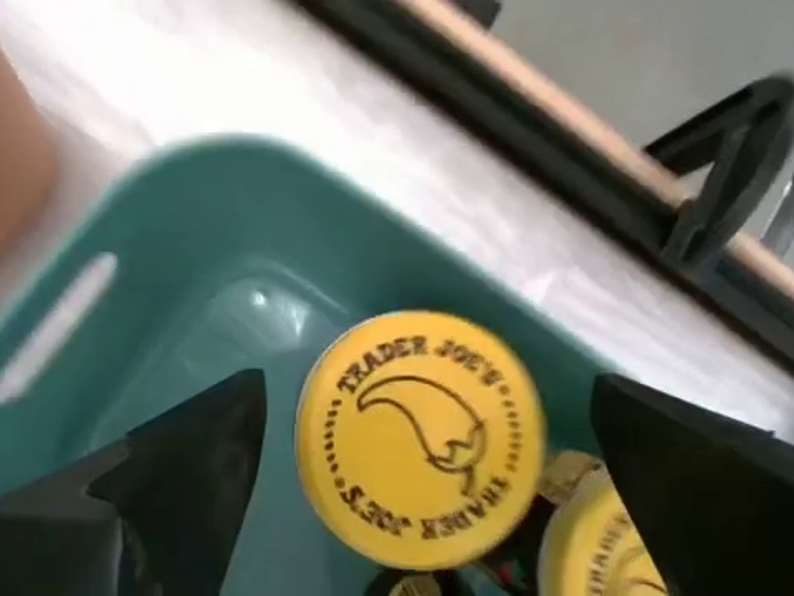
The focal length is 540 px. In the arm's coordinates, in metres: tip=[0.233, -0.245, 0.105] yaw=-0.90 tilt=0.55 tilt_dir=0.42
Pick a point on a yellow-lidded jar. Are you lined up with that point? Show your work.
Yellow-lidded jar: pixel (420, 416)
Going straight down, the gripper lands at: (432, 392)
Offset right in the image ≈ -0.003 m
Offset up in the image ≈ -0.004 m
Image right, in the arm's axes = (cos(yaw), sin(yaw)) = (cos(-0.90), sin(-0.90)) = (0.622, -0.783)
Image up, in the arm's axes = (-sin(yaw), cos(yaw)) = (0.783, 0.622)
Move = offset right × image right + offset up × image up = -0.003 × (0.622, -0.783) + (-0.004) × (0.783, 0.622) = (-0.005, 0.000) m
New position = tip + move = (0.233, -0.245) + (-0.005, 0.000) = (0.228, -0.245) m
Length of the move = √((-0.005)² + 0.000²) = 0.005 m
Lined up (within 0.02 m)? 0.005 < 0.02, so yes
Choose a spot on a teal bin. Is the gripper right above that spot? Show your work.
Teal bin: pixel (240, 254)
Going straight down, the gripper lands at: (432, 392)
Offset right in the image ≈ -0.048 m
Offset up in the image ≈ 0.050 m
Image right, in the arm's axes = (cos(yaw), sin(yaw)) = (cos(-0.90), sin(-0.90)) = (0.622, -0.783)
Image up, in the arm's axes = (-sin(yaw), cos(yaw)) = (0.783, 0.622)
Move = offset right × image right + offset up × image up = -0.048 × (0.622, -0.783) + 0.050 × (0.783, 0.622) = (0.009, 0.069) m
New position = tip + move = (0.233, -0.245) + (0.009, 0.069) = (0.242, -0.176) m
Length of the move = √(0.009² + 0.069²) = 0.070 m
Lined up (within 0.02 m)? 0.070 ≥ 0.02, so no
